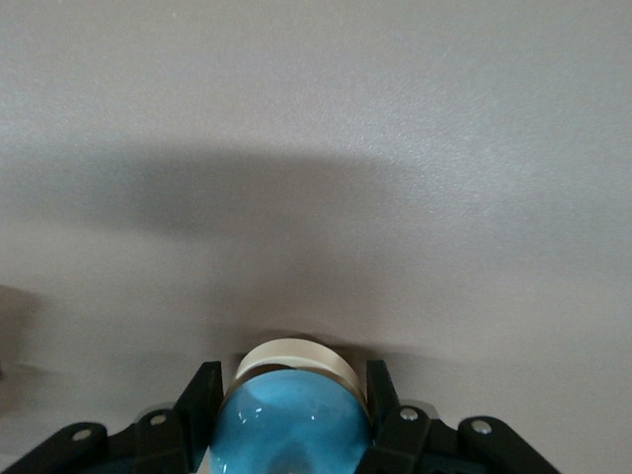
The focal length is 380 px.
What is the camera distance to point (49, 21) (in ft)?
0.46

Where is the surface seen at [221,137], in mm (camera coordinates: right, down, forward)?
(-37, -38, 144)

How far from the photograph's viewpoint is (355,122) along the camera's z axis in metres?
0.14

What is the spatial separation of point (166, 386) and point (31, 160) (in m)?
0.11

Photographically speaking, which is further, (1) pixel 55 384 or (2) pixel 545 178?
(1) pixel 55 384

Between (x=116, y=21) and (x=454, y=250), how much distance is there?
153 mm

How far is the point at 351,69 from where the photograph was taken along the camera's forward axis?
139 millimetres

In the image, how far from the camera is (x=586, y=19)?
0.13 meters

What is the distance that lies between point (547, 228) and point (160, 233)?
151mm

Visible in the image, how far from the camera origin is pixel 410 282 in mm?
152

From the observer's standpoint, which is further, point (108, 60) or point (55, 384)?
point (55, 384)

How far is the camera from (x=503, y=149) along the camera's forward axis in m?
0.14

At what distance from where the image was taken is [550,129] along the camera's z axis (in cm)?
14.0

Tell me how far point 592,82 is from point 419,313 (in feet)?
0.35

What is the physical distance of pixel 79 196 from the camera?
0.15 meters

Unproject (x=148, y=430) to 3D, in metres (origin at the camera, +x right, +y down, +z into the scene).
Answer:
(-0.048, 0.054, 0.107)
